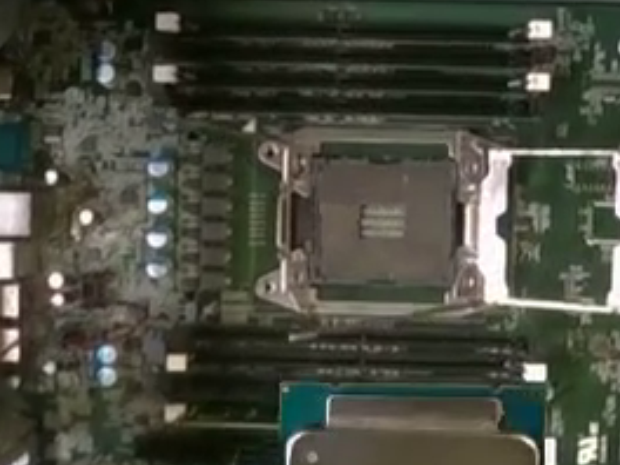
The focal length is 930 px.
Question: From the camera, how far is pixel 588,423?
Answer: 38.3 cm

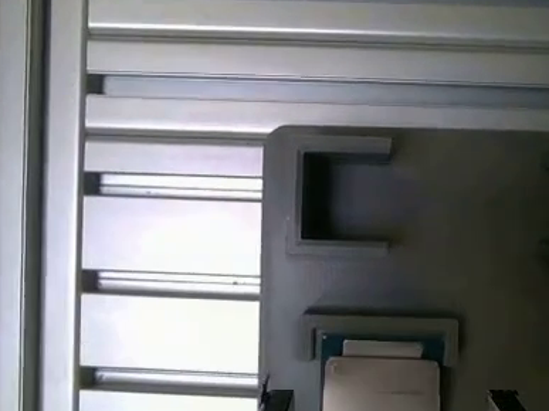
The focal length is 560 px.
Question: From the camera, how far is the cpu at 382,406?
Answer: 19.6 cm

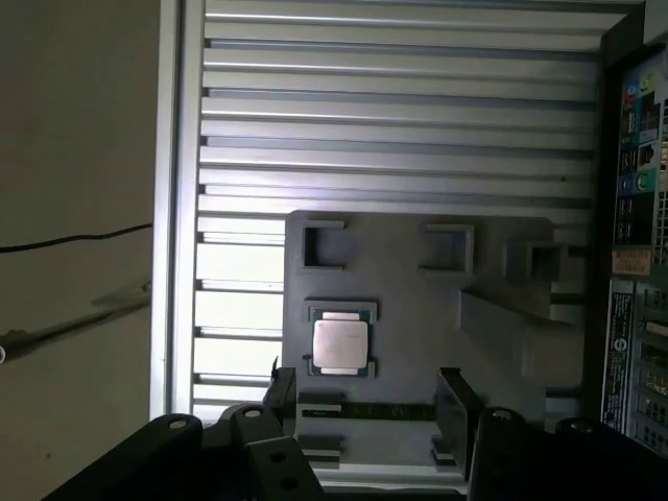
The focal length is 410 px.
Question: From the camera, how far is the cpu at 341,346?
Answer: 32.2 cm

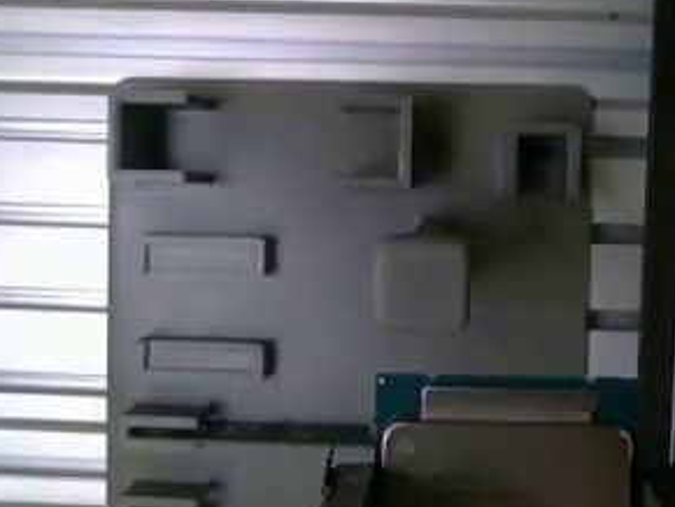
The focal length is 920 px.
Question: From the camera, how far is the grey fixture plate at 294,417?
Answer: 42.8 cm

